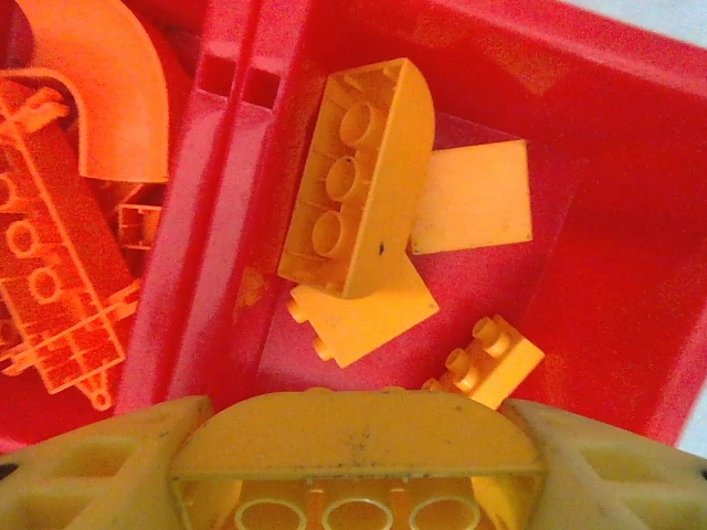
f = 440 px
closer: the yellow lego @ x=487, y=370 or the small yellow plastic toy brick @ x=361, y=184 = the small yellow plastic toy brick
the small yellow plastic toy brick @ x=361, y=184 size along longest axis = 63 mm
the small yellow plastic toy brick @ x=361, y=184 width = 36 mm
